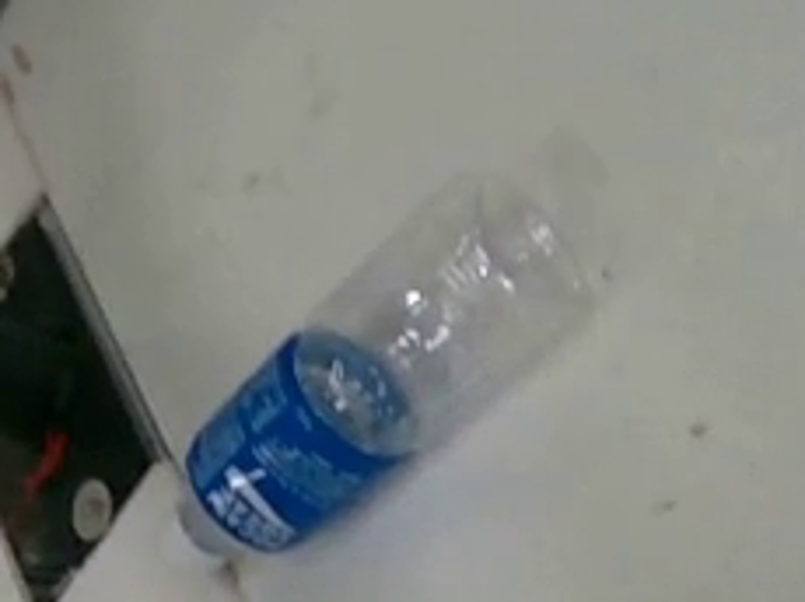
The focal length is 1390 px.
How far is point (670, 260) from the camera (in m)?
0.470
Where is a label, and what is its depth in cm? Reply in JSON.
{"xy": [278, 470], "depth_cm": 51.0}
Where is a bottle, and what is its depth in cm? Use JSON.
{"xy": [456, 306], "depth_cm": 53.3}
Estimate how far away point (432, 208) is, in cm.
54.8
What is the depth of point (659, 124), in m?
0.481
